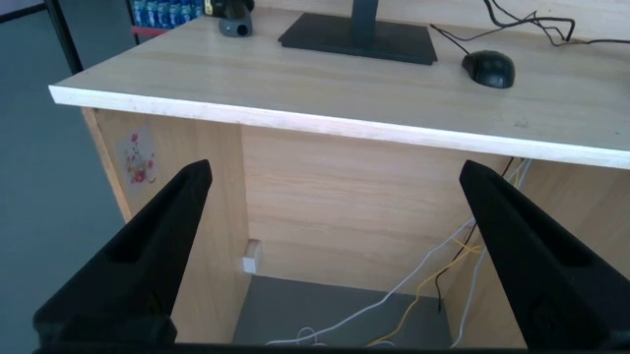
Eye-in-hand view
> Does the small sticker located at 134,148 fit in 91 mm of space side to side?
Yep.
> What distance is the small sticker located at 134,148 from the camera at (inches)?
The small sticker located at 134,148 sits about 17.2 in away.
